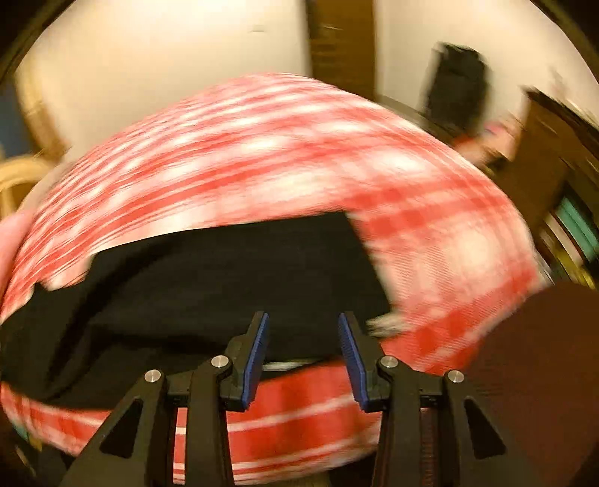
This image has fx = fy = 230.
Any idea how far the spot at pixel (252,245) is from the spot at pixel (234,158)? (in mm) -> 221
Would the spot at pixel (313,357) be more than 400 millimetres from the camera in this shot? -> nope
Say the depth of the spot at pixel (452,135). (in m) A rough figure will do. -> 1.37
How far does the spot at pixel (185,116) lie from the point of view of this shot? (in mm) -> 647
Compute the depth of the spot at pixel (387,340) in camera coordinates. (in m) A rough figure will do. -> 0.17
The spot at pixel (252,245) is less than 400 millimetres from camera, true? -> yep
